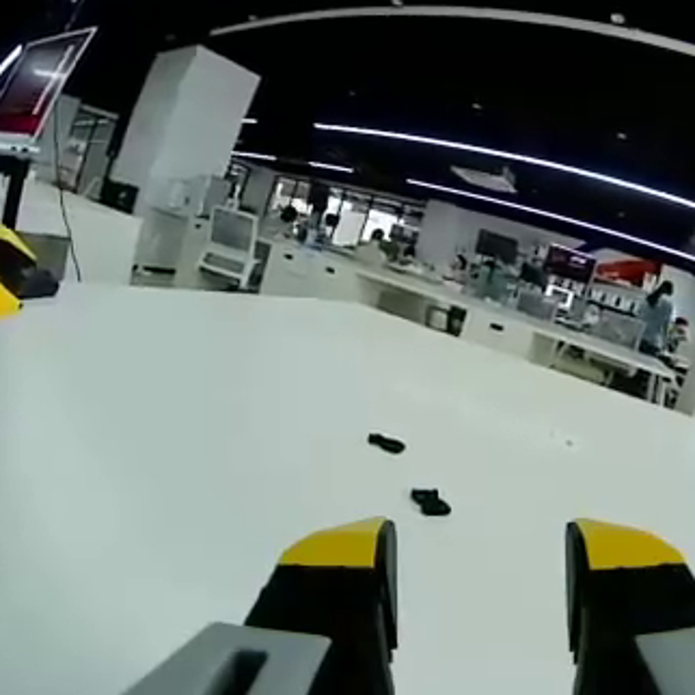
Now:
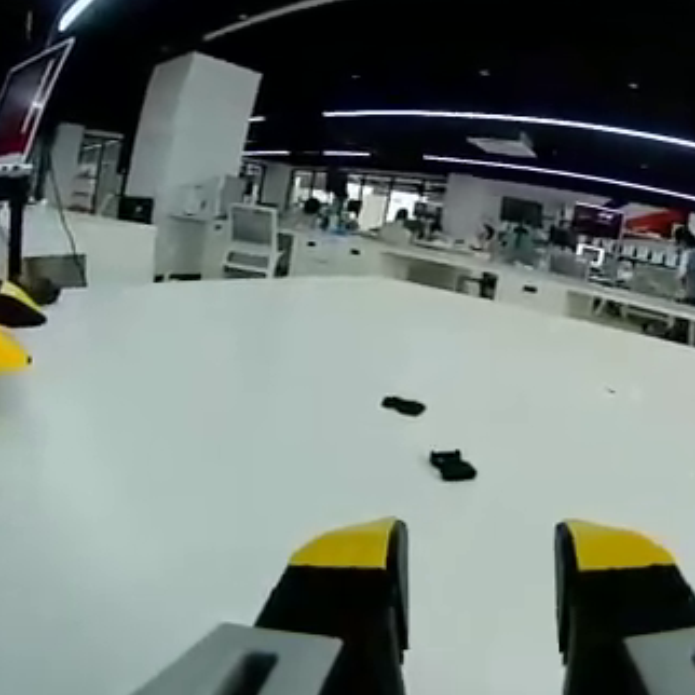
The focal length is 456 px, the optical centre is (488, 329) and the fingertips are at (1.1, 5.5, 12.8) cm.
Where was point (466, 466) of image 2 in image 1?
[442, 504]
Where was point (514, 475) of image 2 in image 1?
[489, 514]
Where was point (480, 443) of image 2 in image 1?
[454, 484]
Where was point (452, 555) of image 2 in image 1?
[433, 578]
